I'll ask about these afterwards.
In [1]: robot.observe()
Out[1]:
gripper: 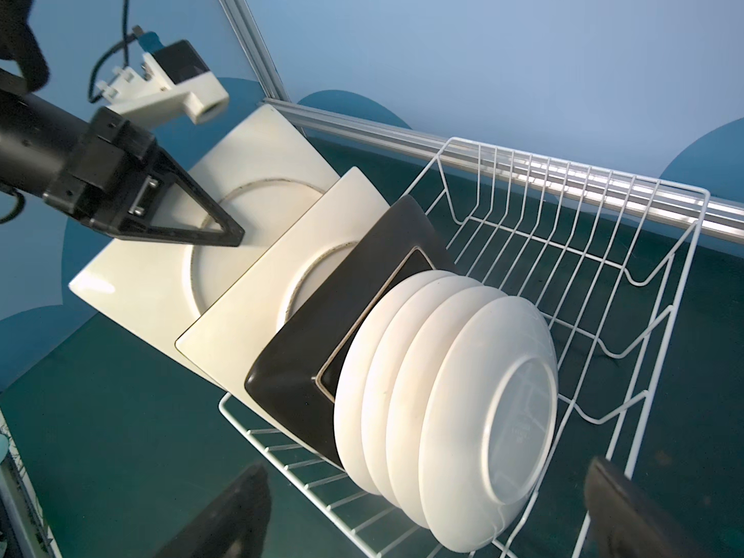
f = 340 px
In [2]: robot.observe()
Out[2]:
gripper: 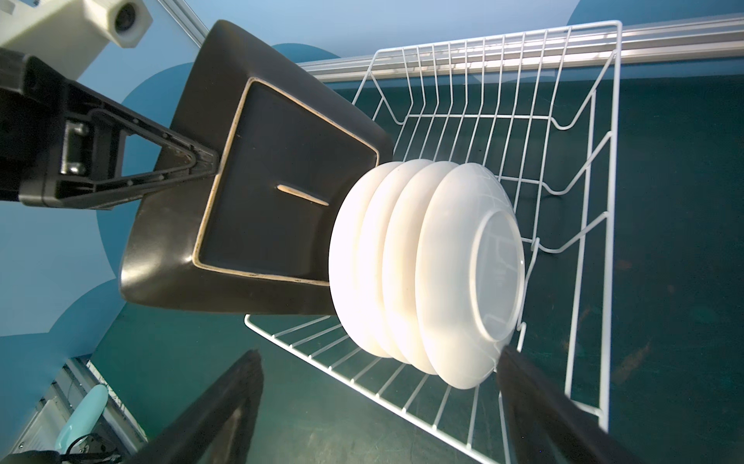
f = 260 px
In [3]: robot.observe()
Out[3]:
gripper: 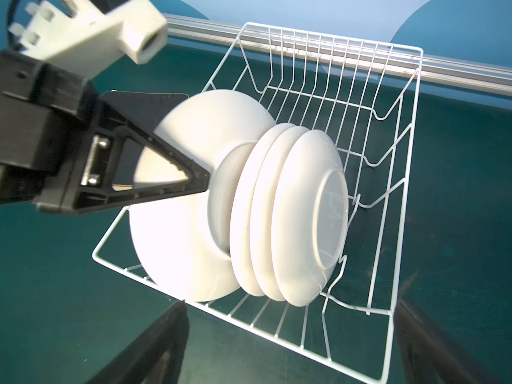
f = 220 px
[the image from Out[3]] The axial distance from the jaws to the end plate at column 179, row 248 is 0.079 meters.
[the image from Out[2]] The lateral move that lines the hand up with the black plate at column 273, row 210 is 0.077 meters to the left.
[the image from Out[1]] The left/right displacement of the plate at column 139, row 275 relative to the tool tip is 0.204 meters to the left.
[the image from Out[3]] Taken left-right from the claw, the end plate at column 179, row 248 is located 0.085 meters to the left.
